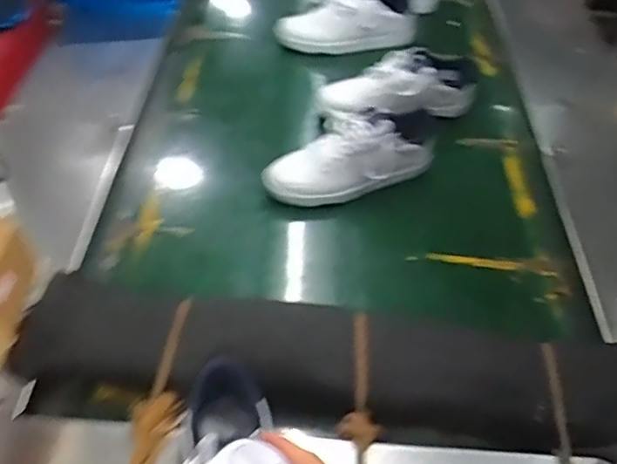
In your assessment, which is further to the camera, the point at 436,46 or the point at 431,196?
the point at 436,46

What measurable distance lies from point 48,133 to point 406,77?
0.652m

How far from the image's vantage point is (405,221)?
1.037m

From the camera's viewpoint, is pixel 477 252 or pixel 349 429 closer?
pixel 349 429

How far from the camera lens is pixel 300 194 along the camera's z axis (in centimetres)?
100.7

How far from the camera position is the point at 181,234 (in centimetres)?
98.9

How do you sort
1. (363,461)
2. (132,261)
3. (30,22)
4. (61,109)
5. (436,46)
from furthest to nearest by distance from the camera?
(436,46) > (30,22) > (61,109) > (132,261) > (363,461)

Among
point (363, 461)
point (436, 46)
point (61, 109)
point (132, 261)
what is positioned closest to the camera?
point (363, 461)

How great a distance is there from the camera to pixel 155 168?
1.078 m

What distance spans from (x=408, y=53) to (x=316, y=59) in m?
0.292

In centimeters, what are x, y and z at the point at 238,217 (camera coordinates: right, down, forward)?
(-11.9, -2.4, 102.2)

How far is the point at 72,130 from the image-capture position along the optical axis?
1072mm

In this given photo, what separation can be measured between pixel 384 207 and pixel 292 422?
1.401 ft

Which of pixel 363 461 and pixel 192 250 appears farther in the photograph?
pixel 192 250

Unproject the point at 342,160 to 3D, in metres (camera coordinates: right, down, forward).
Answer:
(0.055, -0.117, 0.982)

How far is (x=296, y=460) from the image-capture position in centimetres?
45.2

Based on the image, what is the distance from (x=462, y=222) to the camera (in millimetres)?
1019

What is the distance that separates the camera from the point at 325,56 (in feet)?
4.379

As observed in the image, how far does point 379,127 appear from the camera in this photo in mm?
980

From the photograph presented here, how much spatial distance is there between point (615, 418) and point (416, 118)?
1.862 ft

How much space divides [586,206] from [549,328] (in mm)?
392

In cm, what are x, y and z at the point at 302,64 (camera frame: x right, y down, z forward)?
(-1.3, -37.7, 135.3)

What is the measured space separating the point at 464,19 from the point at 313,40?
1.091ft
